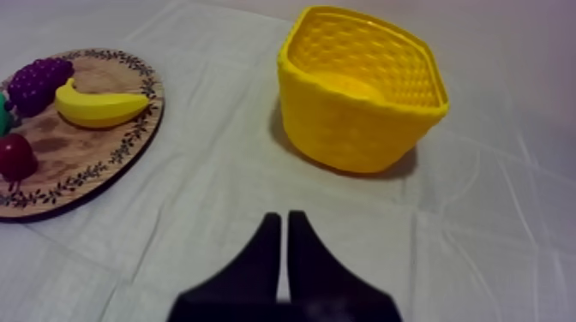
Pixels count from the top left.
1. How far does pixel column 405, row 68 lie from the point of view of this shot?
17.3in.
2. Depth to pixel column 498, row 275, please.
12.1in.
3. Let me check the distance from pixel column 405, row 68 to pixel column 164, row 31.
15.5in.
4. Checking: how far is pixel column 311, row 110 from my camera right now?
12.1in.
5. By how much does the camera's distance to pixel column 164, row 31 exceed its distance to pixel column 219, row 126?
5.1in.
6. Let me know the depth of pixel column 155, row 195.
11.6in.
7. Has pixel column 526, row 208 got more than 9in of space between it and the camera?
Yes.
